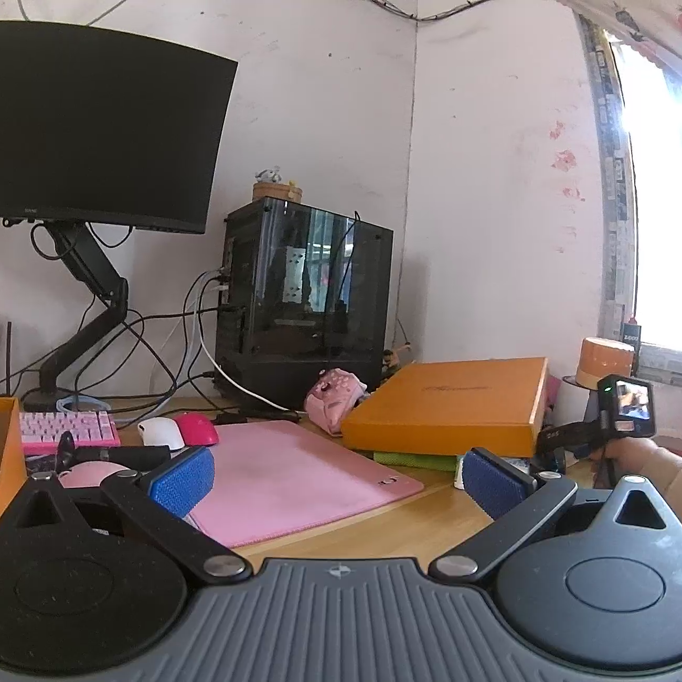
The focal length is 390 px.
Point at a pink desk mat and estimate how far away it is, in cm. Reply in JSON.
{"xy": [300, 475], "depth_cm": 48.2}
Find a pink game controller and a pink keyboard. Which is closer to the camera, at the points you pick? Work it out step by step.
Pink game controller: at (334, 399), depth ≈ 66.0 cm
Pink keyboard: at (93, 429), depth ≈ 46.5 cm
Compare the depths: 46.5 < 66.0
Answer: pink keyboard
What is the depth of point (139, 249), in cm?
71.5
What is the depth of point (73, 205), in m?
0.43
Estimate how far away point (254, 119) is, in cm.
82.9
